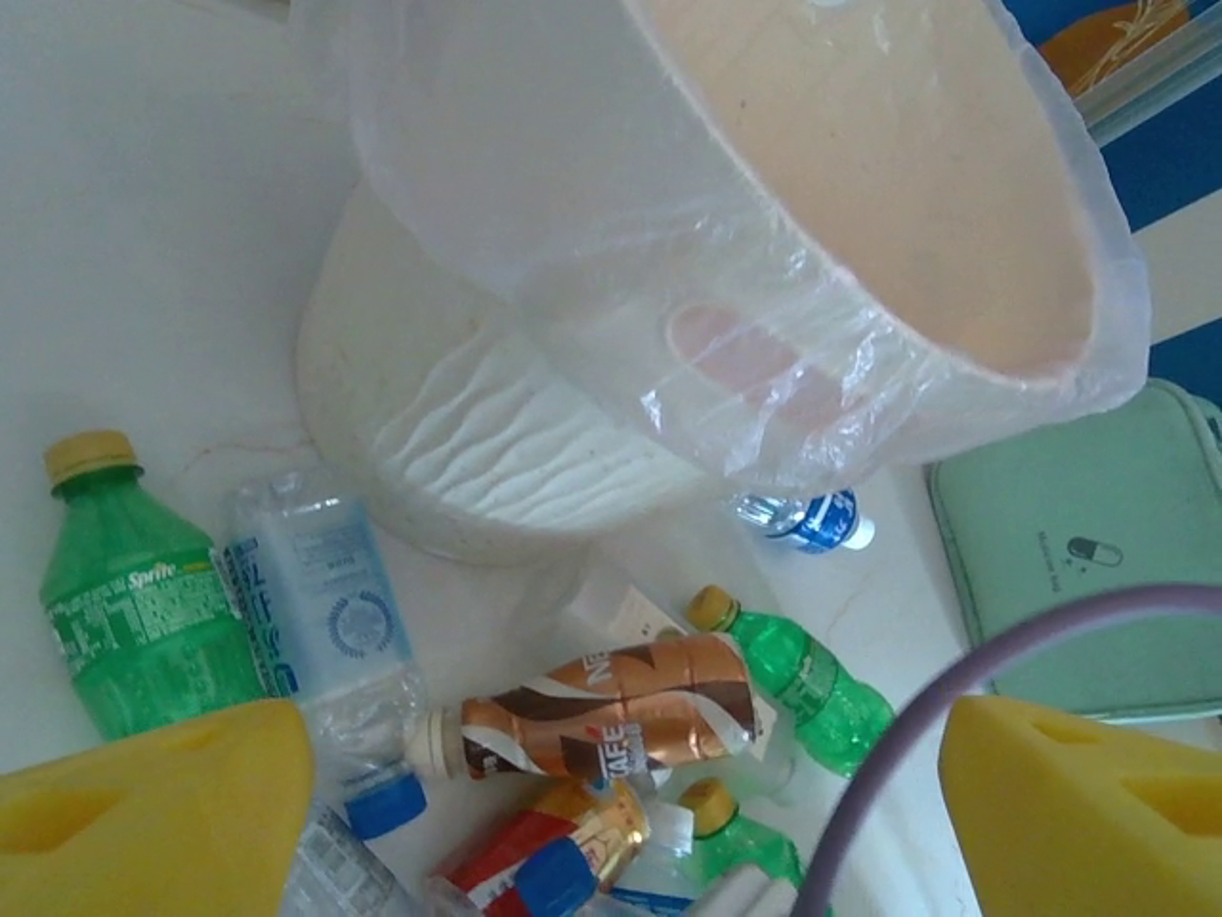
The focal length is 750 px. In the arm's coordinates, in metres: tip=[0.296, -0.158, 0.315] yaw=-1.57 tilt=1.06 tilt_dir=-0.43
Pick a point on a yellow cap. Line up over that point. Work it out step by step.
Yellow cap: pixel (96, 449)
Going straight down, the gripper lands at: (201, 808)
Offset right in the image: about -0.074 m
Offset up in the image: about 0.128 m
Image right, in the arm's axes = (cos(yaw), sin(yaw)) = (cos(-1.57), sin(-1.57)) = (0.001, -1.000)
Image up, in the arm's axes = (-sin(yaw), cos(yaw)) = (1.000, 0.001)
Move = offset right * image right + offset up * image up = -0.074 * (0.001, -1.000) + 0.128 * (1.000, 0.001) = (0.128, 0.074) m
Goal = tip + move = (0.296, -0.158) + (0.128, 0.074) = (0.424, -0.084) m
Length of the move = sqrt(0.128^2 + 0.074^2) = 0.148 m
Already lined up (within 0.02 m)? 0.148 >= 0.02, so no
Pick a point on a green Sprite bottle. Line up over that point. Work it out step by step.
Green Sprite bottle: pixel (155, 644)
Going straight down, the gripper lands at: (201, 808)
Offset right in the image: about -0.036 m
Offset up in the image: about 0.052 m
Image right, in the arm's axes = (cos(yaw), sin(yaw)) = (cos(-1.57), sin(-1.57)) = (0.001, -1.000)
Image up, in the arm's axes = (-sin(yaw), cos(yaw)) = (1.000, 0.001)
Move = offset right * image right + offset up * image up = -0.036 * (0.001, -1.000) + 0.052 * (1.000, 0.001) = (0.052, 0.036) m
Goal = tip + move = (0.296, -0.158) + (0.052, 0.036) = (0.348, -0.122) m
Length of the move = sqrt(0.052^2 + 0.036^2) = 0.063 m
Already lined up (within 0.02 m)? 0.063 >= 0.02, so no
